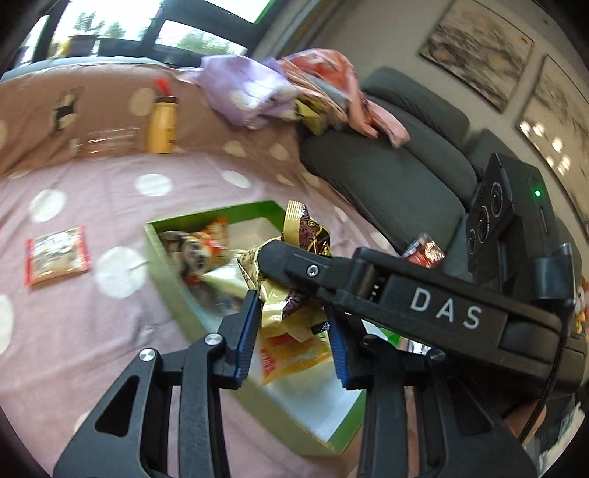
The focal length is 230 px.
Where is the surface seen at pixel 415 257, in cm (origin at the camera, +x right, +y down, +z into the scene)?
(36.4, 5.0, 61.5)

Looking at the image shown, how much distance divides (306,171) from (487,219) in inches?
28.86

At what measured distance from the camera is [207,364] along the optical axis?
0.063 meters

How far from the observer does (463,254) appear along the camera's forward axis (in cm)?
64.3

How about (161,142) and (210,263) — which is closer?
(210,263)

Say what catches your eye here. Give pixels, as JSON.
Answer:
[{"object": "bed", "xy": [92, 331]}]

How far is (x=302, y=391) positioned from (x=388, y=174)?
728mm

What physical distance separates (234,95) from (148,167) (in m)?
0.280

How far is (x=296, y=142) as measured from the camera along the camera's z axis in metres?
0.781

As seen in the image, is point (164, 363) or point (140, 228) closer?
point (164, 363)

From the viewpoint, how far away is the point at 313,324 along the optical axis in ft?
0.387

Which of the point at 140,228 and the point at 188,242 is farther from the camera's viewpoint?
the point at 140,228

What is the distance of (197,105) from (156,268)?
450mm

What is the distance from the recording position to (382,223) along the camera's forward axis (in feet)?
2.355

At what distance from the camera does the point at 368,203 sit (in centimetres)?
72.9

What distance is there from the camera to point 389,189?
0.718m

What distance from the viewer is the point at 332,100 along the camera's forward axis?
64.4 centimetres

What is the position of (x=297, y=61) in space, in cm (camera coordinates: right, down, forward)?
(0.7, -64.7, 62.4)
